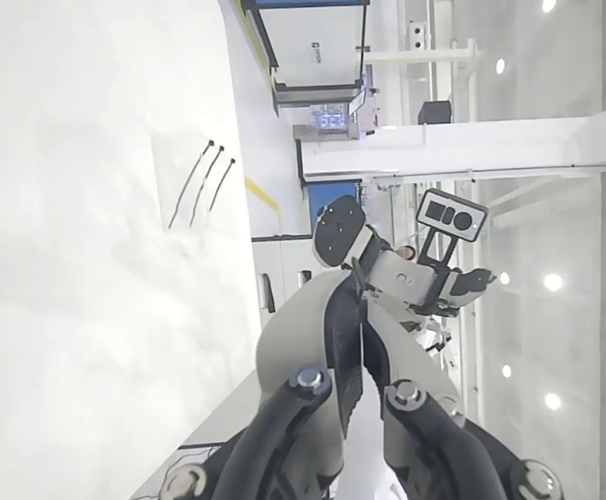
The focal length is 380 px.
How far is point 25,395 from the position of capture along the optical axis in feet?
0.704

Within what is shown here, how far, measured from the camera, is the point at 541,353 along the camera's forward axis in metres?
3.415

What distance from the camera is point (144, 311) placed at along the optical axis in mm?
347

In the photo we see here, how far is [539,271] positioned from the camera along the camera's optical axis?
11.538 ft

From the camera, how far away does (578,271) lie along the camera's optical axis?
9.754 feet

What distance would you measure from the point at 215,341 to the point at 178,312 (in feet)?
0.336

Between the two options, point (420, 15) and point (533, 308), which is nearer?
point (533, 308)

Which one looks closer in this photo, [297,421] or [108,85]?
[297,421]

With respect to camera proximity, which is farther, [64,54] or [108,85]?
[108,85]

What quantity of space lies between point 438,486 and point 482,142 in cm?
332.2

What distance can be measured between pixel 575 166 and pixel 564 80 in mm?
948

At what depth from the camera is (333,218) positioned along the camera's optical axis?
28.6 cm

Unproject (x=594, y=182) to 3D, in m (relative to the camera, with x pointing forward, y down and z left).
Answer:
(2.836, -0.584, -2.422)

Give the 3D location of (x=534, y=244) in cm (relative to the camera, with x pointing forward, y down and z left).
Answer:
(360.9, -8.2, -242.7)

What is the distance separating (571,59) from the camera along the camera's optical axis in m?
3.026

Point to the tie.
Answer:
[214,185]

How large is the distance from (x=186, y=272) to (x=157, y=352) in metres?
0.109

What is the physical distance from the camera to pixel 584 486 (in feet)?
9.002
